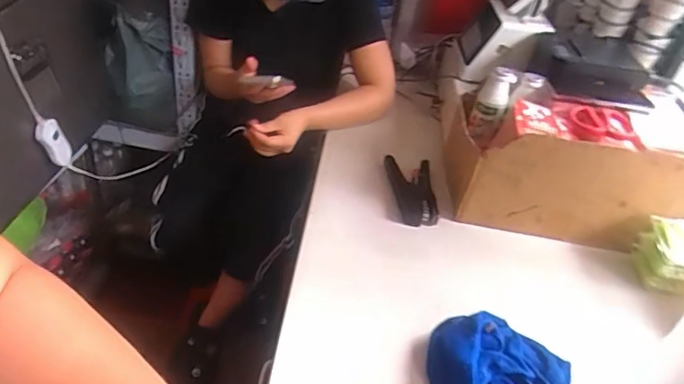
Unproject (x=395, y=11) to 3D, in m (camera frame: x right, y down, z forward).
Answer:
(0.124, -0.428, 1.234)

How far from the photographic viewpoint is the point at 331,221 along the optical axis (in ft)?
2.85

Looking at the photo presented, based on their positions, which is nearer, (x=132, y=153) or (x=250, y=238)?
(x=250, y=238)

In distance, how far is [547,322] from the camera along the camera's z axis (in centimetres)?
78.6

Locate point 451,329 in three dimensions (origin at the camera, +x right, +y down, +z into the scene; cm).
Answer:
(13.6, 17.5, 67.3)

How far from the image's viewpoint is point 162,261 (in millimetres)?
1301

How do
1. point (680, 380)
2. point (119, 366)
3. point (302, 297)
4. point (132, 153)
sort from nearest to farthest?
point (119, 366)
point (680, 380)
point (302, 297)
point (132, 153)

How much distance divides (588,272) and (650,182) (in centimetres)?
16.0

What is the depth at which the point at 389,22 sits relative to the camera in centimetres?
125.2

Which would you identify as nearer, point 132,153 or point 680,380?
point 680,380

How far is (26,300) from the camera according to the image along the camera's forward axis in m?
0.30

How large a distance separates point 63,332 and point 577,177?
0.73m

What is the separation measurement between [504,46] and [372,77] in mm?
276

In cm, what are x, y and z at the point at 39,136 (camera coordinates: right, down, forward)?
(-62.4, -11.6, 100.1)

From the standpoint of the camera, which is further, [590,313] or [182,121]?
[182,121]

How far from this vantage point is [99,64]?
1.27 m

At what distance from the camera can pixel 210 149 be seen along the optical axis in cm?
125.1

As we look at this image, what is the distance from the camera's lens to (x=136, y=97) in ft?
4.29

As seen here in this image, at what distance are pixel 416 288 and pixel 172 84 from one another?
0.85 meters

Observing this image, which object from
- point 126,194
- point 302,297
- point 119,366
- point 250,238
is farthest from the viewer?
point 126,194

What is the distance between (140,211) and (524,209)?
1.10m

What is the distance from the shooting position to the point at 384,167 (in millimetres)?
975

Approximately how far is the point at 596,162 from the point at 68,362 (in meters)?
0.73
